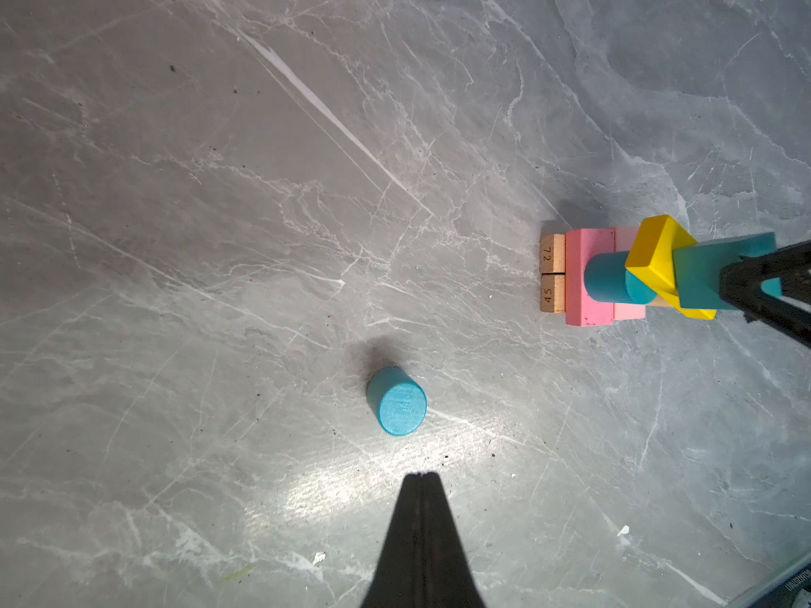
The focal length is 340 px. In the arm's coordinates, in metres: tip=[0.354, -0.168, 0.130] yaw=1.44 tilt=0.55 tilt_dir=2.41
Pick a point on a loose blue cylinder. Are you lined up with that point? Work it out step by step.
Loose blue cylinder: at (397, 400)
Where the gripper would land: (353, 385)
Error right in the picture ≈ 0.018 m
Error up in the picture ≈ -0.003 m
Picture right, in the arm's axes = (cos(yaw), sin(yaw)) = (cos(1.44), sin(1.44)) = (0.130, 0.991)
Picture up, in the arm's axes = (-sin(yaw), cos(yaw)) = (-0.991, 0.130)
Move = error right * picture right + error up * picture up = 0.018 * (0.130, 0.991) + (-0.003) * (-0.991, 0.130) = (0.005, 0.017) m
New position = tip + move = (0.354, -0.168) + (0.005, 0.017) = (0.359, -0.151) m
Length of the move = sqrt(0.005^2 + 0.017^2) = 0.018 m
Lined up (within 0.02 m)? 0.018 < 0.02, so yes
